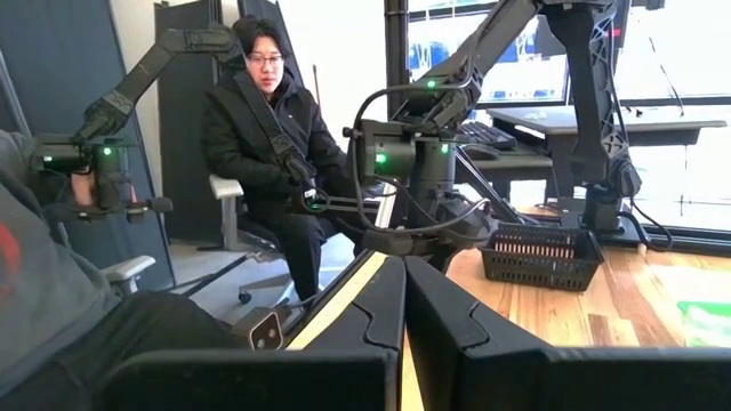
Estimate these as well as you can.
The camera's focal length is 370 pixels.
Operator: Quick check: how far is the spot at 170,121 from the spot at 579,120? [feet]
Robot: It comes to 8.7 feet.
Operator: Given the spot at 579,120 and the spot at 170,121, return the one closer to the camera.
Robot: Pretty sure it's the spot at 579,120.
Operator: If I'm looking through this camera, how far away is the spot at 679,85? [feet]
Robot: About 8.9 feet.
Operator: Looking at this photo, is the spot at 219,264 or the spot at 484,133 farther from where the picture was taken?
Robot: The spot at 219,264 is the more distant one.
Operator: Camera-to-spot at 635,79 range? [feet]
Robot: About 9.2 feet from the camera.
